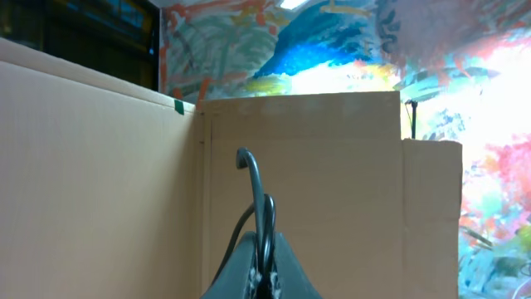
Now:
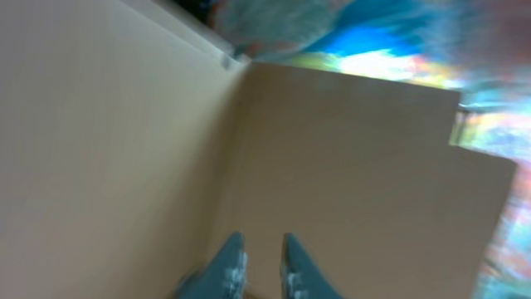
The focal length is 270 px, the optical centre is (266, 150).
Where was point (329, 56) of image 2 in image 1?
[281, 75]
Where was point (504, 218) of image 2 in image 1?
[463, 195]
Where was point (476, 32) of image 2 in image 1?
[402, 32]
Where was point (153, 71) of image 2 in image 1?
[103, 134]
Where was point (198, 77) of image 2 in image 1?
[152, 128]
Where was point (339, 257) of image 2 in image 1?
[329, 269]
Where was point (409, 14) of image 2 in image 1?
[342, 26]
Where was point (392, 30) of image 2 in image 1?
[330, 42]
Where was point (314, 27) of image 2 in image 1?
[259, 53]
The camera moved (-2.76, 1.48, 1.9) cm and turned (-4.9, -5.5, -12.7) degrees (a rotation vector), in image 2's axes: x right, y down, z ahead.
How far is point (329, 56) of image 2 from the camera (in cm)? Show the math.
Match in image 1: (281, 75)
Lens distortion: small
Corrected for the turn = (281, 75) rotated by (4.9, 5.5, 12.7) degrees = (327, 57)
Shift in x = 327 - 329 = -2 px, too small to triangulate
Depth ≈ 228.7 cm
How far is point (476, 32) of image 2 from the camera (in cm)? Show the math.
Match in image 1: (402, 32)
Lens distortion: small
Corrected for the turn = (402, 32) rotated by (4.9, 5.5, 12.7) degrees = (471, 35)
Shift in x = 471 - 476 = -5 px, too small to triangulate
Depth ≈ 192.0 cm
